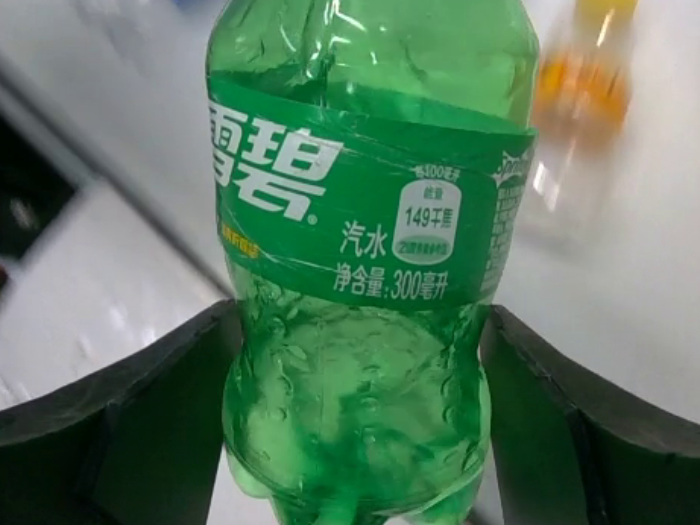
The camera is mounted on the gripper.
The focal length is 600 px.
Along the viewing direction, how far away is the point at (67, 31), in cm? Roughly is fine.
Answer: Looks like 45 centimeters.
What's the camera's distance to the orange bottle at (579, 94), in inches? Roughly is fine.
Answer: Its depth is about 13 inches.
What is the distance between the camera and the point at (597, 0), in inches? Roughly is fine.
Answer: 14 inches, roughly.
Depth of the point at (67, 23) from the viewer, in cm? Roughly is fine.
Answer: 45 centimeters or so.
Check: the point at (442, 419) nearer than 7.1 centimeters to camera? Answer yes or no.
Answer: No.
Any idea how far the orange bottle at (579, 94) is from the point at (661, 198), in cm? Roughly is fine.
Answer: 8 centimeters or so.
